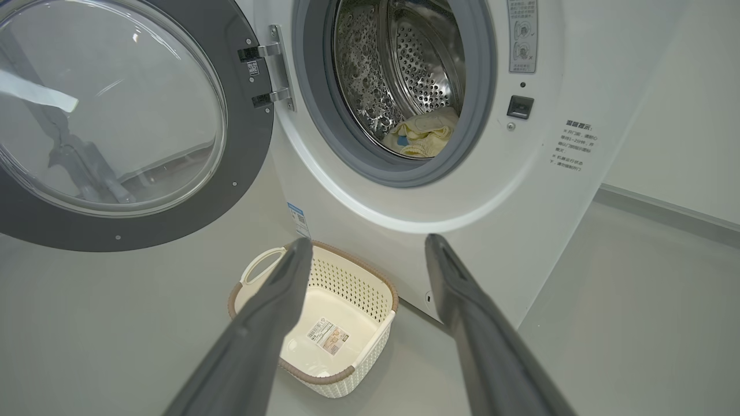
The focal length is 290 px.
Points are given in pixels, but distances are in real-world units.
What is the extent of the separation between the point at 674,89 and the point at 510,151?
2.126 ft

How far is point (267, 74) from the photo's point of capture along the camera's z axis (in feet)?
1.556

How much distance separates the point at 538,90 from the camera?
0.266 metres

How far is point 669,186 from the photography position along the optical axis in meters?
0.715

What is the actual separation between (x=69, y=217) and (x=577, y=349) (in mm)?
883

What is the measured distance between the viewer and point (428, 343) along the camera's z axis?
1.889 feet

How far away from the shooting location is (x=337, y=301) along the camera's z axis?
64.8 cm

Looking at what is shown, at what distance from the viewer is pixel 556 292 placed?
642mm

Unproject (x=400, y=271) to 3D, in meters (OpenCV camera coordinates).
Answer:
(0.062, 0.124, 0.564)

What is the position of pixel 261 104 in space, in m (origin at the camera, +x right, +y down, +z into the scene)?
(-0.185, -0.178, 0.489)

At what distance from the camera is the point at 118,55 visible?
33.5 cm

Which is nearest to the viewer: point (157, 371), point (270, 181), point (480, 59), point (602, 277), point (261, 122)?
point (480, 59)

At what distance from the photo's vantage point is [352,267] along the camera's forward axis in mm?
582

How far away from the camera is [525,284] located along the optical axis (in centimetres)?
38.1

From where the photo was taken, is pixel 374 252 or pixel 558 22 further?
pixel 374 252

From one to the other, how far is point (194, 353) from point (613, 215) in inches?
44.91

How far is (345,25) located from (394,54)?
15.3 centimetres

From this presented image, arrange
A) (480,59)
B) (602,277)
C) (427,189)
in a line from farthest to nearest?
1. (602,277)
2. (427,189)
3. (480,59)

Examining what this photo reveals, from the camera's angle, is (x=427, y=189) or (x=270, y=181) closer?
(x=427, y=189)

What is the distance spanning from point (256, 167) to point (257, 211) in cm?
46.2

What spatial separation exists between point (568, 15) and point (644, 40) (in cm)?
5.6

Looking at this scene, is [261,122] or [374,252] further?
[374,252]

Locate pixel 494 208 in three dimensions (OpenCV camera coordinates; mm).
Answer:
(154, 1, 348)
